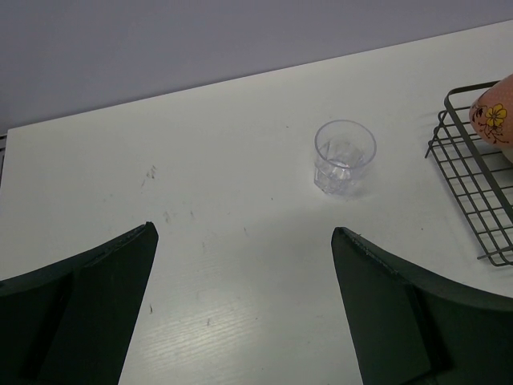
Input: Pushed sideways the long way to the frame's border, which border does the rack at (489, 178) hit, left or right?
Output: left
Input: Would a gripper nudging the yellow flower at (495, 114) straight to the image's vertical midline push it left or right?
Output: left
